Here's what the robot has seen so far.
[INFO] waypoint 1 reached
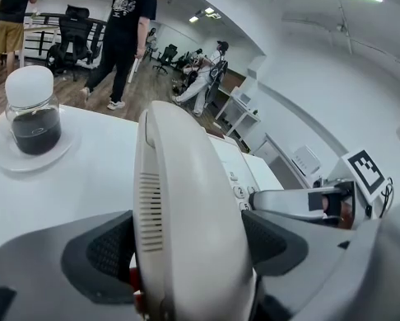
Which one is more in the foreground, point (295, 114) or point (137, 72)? point (295, 114)
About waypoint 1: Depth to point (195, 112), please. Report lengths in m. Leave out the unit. 2.53
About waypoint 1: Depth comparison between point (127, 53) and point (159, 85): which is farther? point (159, 85)
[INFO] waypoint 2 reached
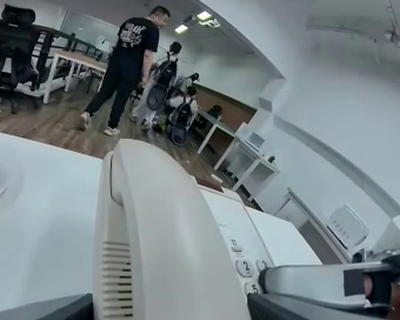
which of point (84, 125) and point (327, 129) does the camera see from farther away point (327, 129)
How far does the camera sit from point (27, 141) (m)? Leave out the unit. 0.17
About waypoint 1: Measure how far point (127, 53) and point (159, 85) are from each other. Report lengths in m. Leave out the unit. 2.01
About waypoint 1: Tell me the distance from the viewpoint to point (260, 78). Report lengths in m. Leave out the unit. 2.51
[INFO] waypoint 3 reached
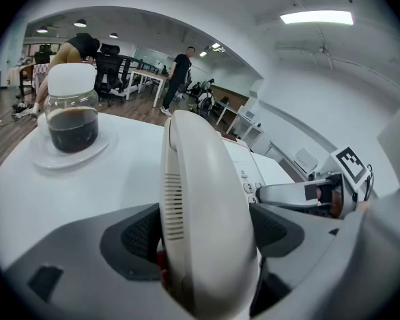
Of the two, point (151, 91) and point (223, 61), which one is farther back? point (223, 61)
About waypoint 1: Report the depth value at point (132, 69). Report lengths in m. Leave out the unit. 1.77
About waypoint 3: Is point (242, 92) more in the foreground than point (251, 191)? no
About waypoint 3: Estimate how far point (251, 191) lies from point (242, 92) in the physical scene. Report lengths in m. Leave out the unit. 4.35
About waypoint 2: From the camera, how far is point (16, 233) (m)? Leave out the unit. 0.08
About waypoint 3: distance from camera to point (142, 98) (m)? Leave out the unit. 2.35
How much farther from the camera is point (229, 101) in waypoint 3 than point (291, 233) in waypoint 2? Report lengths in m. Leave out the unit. 3.47
